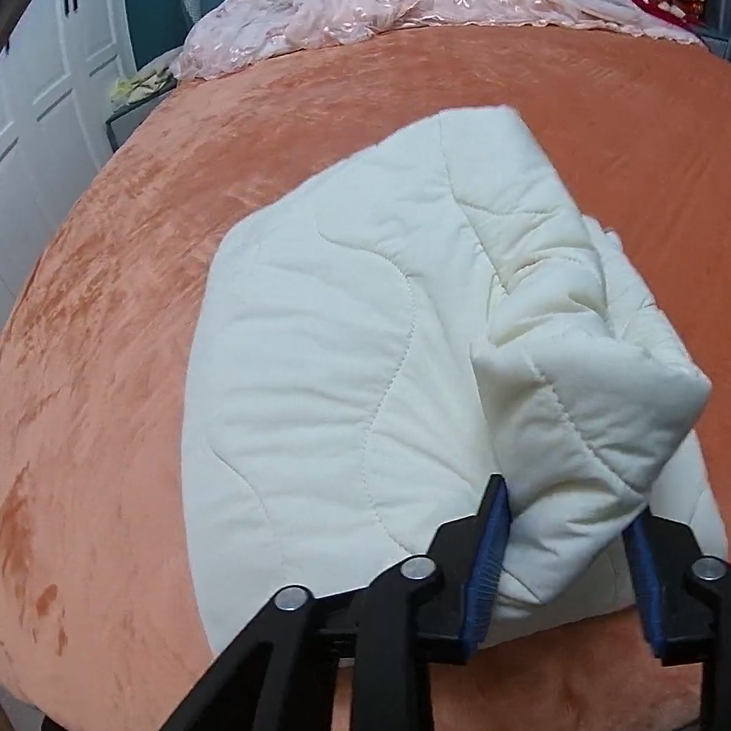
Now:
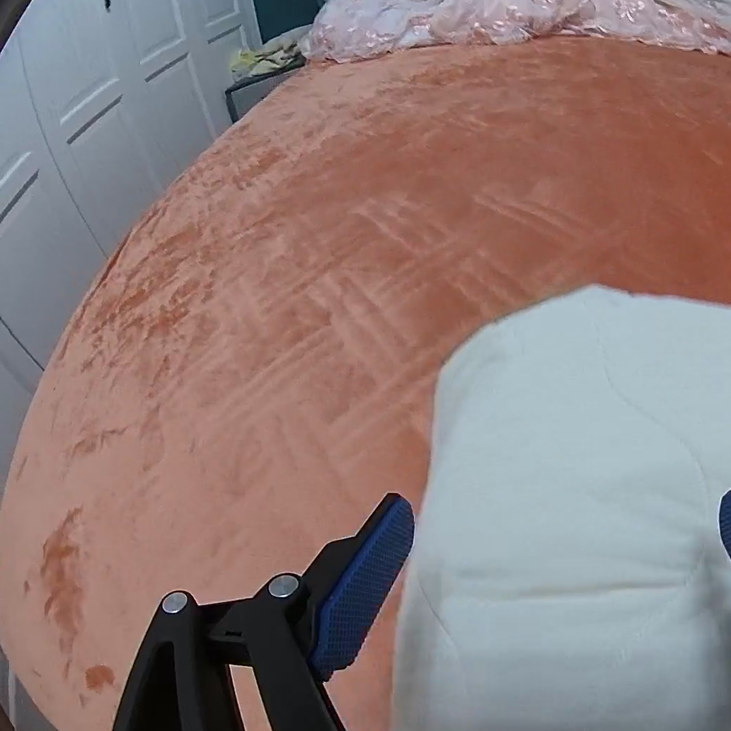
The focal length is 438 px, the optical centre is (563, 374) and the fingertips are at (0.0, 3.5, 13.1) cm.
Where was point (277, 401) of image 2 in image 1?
[174, 329]
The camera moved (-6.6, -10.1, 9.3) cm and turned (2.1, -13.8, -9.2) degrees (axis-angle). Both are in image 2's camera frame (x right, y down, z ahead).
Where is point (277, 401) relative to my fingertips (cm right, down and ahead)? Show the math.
In image 1: (174, 329)
Lens distortion: too large to triangulate
Estimated depth ≈ 26.5 cm
Right of the camera ≈ -20.6 cm
Down from the camera ≈ 2.0 cm
From the fingertips = (right, down, depth) - fingertips = (-20.6, 2.0, 26.5) - (0.0, 3.5, 13.1) = (-20.6, -1.5, 13.4) cm
Would the fingertips close on that exact spot? no
